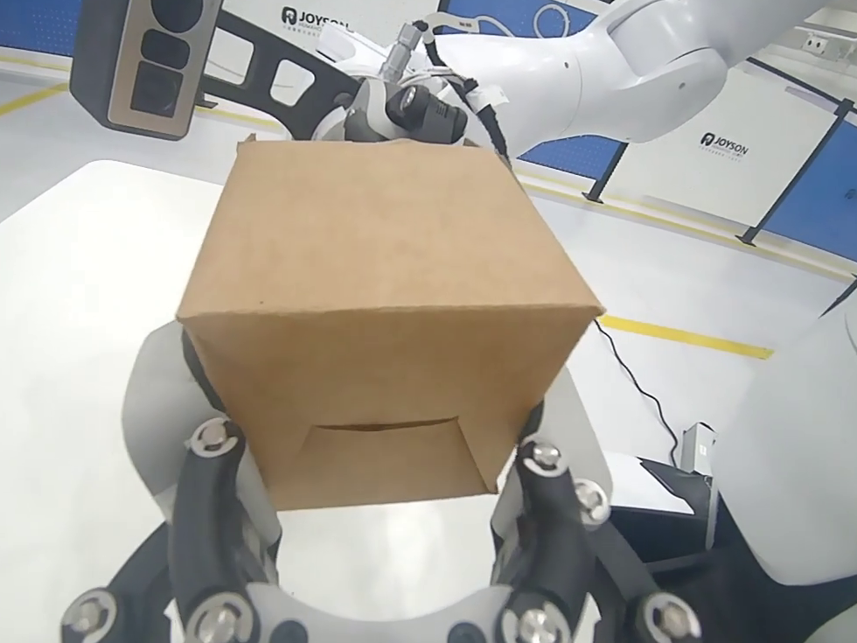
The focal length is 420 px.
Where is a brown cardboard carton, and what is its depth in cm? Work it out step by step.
Location: (380, 263)
Edge pixels: (182, 325), (588, 325)
Span in the image = 588 - 182 = 406 px
True span ≈ 7.9 cm
Distance from the camera = focal length · true span / span in the image = 420 · 7.9 / 406 = 8.2 cm
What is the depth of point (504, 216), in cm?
10.1
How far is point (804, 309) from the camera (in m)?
2.504
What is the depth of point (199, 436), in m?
0.088
